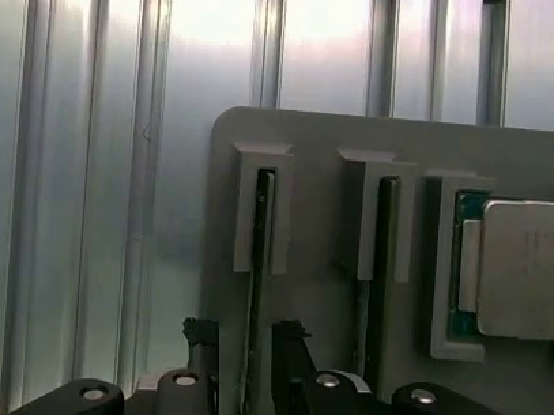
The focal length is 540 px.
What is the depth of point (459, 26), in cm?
18.8
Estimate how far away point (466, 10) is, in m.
0.189
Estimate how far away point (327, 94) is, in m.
0.185
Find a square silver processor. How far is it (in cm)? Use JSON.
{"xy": [539, 246], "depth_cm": 16.6}
